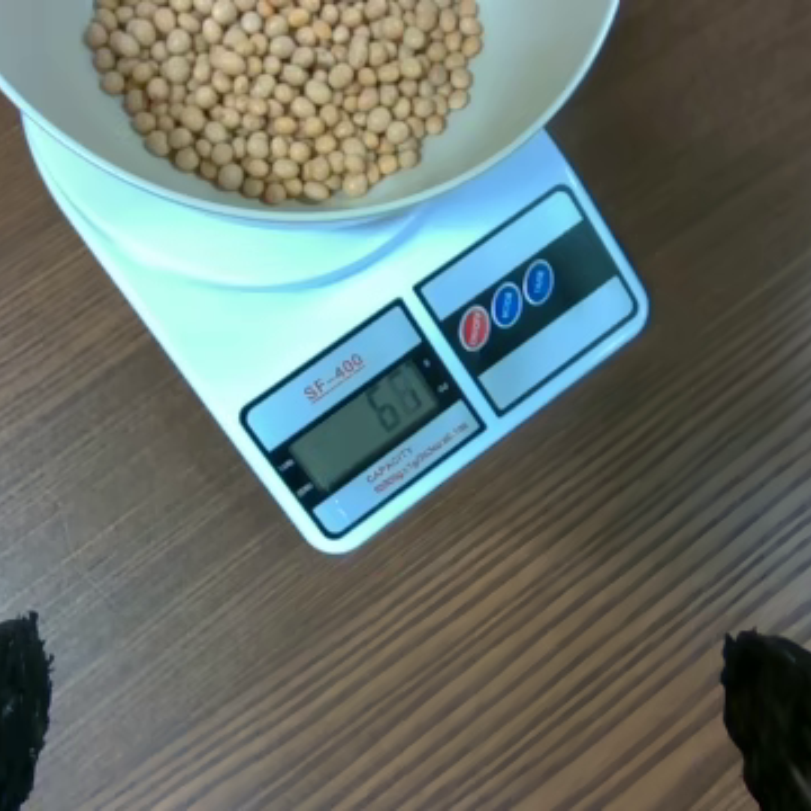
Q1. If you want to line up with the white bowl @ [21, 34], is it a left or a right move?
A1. Left.

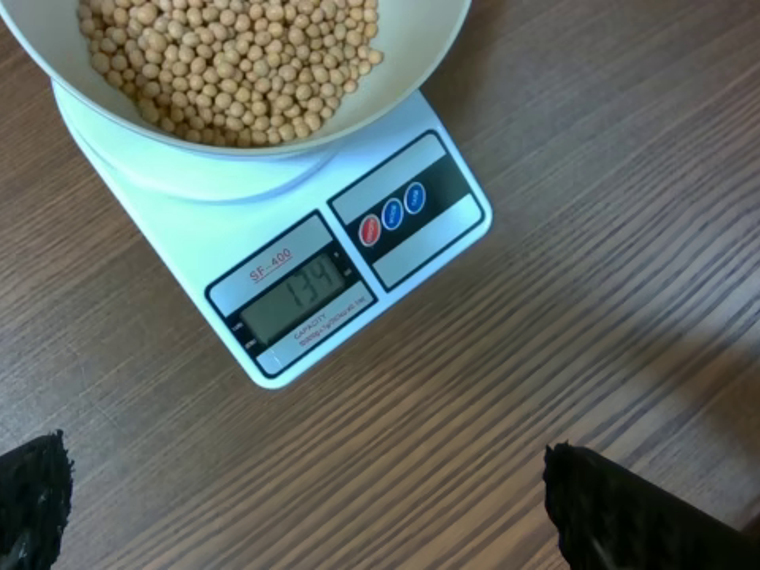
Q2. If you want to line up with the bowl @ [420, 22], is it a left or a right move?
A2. Right.

